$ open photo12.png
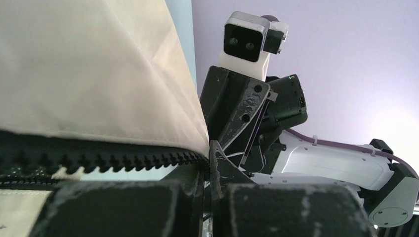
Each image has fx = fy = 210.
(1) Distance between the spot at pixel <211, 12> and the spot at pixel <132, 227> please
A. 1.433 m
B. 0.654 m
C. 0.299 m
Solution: B.
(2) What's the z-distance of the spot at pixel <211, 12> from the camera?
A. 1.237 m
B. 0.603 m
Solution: B.
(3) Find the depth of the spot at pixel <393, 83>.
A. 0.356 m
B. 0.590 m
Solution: B.
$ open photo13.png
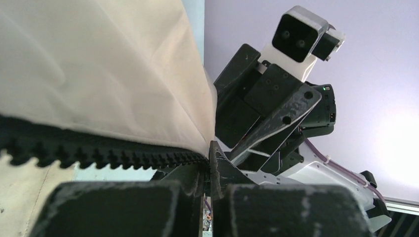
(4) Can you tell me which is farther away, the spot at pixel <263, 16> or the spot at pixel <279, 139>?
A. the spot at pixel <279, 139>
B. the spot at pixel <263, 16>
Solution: B.
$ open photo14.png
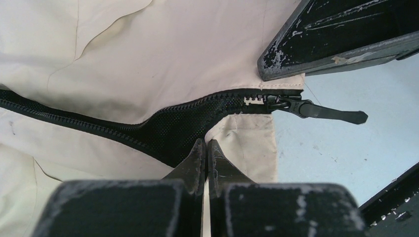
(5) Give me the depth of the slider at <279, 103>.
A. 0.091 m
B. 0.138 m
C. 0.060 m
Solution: B.
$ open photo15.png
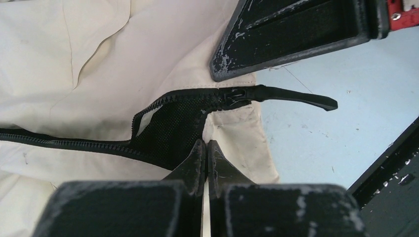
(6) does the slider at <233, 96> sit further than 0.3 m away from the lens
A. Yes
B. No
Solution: B.
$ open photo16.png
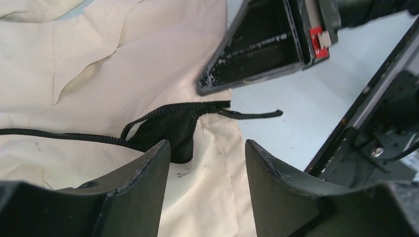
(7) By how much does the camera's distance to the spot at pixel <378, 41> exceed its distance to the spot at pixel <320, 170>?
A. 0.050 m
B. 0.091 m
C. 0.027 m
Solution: B.
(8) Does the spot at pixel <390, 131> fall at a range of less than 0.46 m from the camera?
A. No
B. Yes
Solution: B.
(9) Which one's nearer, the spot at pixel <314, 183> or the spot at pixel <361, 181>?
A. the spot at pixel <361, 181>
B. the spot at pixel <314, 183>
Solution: B.
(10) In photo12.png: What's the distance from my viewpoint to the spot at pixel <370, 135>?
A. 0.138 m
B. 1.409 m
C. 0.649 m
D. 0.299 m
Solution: C.
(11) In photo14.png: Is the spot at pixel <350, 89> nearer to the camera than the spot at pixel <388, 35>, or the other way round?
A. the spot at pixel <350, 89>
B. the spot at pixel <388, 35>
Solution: B.
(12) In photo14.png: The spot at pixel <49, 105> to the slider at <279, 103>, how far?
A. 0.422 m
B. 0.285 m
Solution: B.
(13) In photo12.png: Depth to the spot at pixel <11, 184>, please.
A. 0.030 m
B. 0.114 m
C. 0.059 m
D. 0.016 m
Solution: B.
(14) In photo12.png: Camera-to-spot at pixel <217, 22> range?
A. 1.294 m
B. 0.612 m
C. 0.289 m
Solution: B.
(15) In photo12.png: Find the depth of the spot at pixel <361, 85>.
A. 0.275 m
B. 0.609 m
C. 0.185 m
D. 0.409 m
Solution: B.
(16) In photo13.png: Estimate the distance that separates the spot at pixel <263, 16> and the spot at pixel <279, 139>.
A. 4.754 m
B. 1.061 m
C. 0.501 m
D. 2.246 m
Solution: C.
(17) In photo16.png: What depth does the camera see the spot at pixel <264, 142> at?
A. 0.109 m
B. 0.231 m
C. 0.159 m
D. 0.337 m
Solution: D.
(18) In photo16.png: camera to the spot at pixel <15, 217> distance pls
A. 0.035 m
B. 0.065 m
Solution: A.
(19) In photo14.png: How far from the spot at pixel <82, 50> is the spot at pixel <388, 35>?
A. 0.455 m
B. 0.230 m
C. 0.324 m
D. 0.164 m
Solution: C.
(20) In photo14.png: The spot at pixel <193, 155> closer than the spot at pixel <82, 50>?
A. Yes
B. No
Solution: A.
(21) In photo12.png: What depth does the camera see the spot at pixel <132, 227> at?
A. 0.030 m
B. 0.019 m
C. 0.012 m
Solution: A.
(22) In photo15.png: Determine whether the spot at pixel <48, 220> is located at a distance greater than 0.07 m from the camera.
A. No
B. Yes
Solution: A.
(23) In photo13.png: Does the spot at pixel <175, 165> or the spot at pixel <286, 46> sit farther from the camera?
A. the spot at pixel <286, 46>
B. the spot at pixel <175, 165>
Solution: A.
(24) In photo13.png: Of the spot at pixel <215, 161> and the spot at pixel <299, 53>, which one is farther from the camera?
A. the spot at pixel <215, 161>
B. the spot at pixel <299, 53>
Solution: B.
